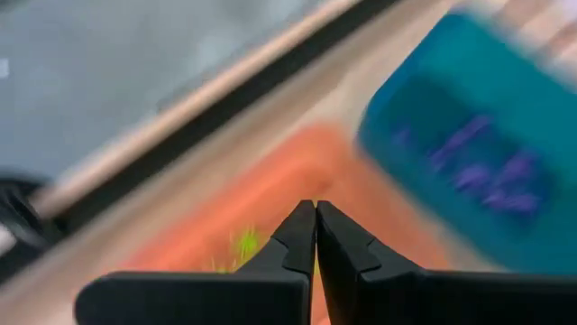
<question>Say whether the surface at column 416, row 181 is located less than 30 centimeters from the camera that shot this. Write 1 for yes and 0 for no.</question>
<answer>1</answer>
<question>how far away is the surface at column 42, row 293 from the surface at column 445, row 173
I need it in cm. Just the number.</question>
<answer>33.3</answer>
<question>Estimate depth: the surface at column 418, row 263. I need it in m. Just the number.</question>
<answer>0.240</answer>
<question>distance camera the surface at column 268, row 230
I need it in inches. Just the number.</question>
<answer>9.3</answer>
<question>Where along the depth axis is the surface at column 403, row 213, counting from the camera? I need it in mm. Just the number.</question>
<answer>247</answer>
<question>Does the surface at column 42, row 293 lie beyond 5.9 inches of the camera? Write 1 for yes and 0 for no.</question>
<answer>1</answer>
